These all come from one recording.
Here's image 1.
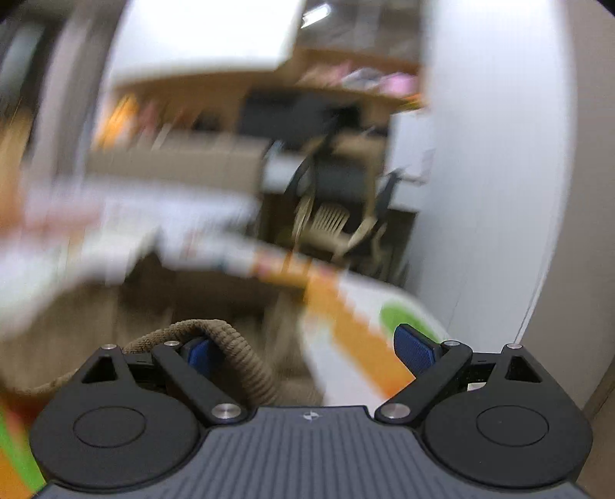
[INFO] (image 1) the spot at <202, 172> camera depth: 5 ft
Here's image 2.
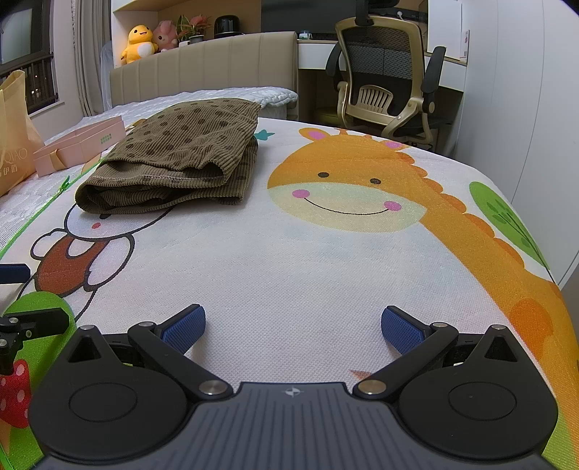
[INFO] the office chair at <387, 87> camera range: 3 ft
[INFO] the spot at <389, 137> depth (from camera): 3 ft
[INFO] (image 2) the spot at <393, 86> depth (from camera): 3 ft
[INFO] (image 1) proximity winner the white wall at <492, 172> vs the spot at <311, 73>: the white wall at <492, 172>
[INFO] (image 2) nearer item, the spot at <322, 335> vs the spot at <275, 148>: the spot at <322, 335>
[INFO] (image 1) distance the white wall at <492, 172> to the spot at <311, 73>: 5 ft
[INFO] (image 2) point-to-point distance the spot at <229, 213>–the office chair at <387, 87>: 4 ft
